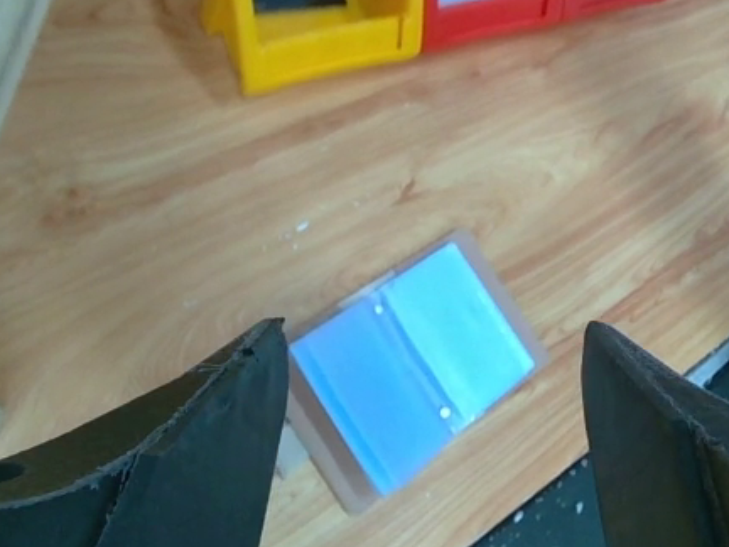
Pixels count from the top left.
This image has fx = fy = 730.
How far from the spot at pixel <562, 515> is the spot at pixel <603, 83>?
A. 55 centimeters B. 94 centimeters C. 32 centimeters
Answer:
C
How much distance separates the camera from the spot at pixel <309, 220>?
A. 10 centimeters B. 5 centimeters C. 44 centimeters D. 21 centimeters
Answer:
C
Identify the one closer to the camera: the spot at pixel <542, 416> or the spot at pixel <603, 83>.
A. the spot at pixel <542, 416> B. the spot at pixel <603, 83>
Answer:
A
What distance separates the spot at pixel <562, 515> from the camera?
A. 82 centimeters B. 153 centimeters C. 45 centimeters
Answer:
C
